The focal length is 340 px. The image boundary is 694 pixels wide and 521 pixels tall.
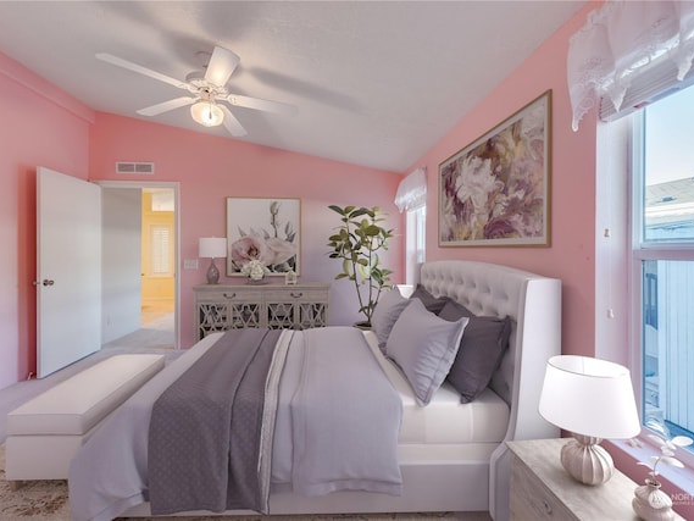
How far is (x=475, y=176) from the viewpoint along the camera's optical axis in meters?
2.44

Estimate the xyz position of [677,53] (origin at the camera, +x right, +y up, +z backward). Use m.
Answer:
(0.97, 0.61, -1.00)

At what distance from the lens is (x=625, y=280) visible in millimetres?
1398

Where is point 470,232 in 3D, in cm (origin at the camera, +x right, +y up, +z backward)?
(91, 21, -254)

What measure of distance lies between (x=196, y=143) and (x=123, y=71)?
1.33 meters

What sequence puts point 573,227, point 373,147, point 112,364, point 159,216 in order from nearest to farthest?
point 573,227 < point 112,364 < point 373,147 < point 159,216

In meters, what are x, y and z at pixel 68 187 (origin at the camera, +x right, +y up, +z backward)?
(-2.93, 0.77, -3.62)

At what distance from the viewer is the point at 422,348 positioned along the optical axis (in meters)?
1.71

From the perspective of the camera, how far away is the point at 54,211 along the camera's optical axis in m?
3.43

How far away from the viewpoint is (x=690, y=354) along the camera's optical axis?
1.19m

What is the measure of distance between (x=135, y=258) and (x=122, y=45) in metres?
3.71

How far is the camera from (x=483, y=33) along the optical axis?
1.71 metres

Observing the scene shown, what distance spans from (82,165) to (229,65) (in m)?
3.12

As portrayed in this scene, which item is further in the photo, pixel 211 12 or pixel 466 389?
pixel 211 12

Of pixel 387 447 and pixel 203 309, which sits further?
pixel 203 309

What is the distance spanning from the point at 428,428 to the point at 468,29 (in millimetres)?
1931

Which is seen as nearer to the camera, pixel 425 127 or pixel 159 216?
pixel 425 127

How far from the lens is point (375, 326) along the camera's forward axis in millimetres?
2610

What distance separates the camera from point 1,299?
10.0ft

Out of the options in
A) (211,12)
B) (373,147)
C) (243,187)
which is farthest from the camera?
(243,187)

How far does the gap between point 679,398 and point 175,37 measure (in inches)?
131

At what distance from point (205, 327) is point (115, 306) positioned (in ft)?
6.47

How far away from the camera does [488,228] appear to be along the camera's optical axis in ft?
7.47
